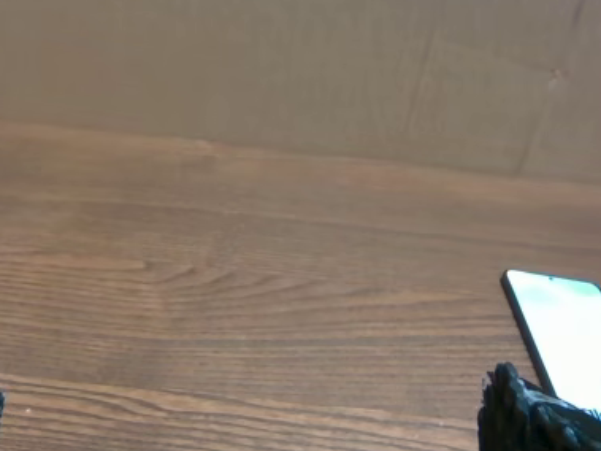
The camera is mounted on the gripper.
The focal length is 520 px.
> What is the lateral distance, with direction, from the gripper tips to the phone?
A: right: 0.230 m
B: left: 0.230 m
A
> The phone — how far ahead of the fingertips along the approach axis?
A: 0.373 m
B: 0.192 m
B
